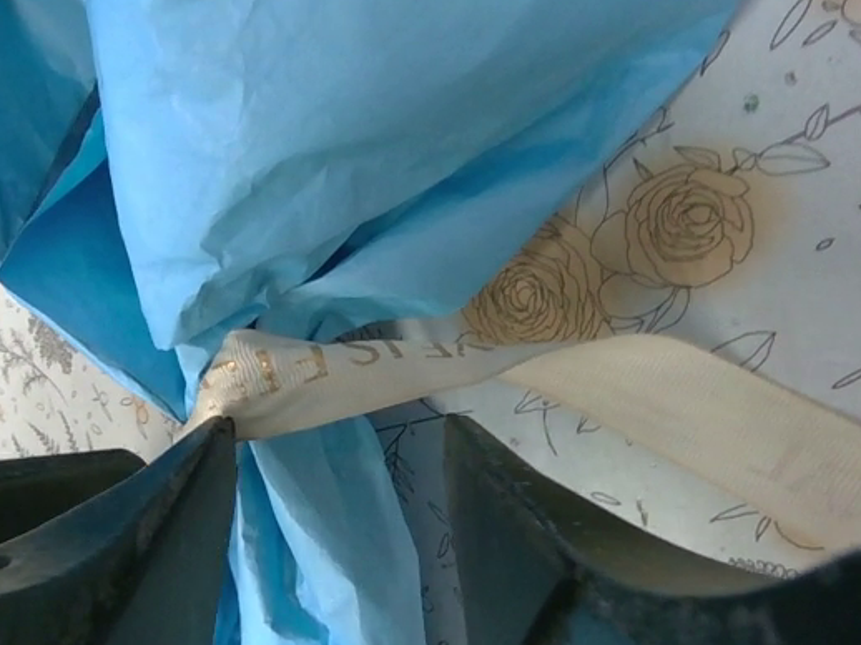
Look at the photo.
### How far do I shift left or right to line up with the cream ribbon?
Right 101 millimeters

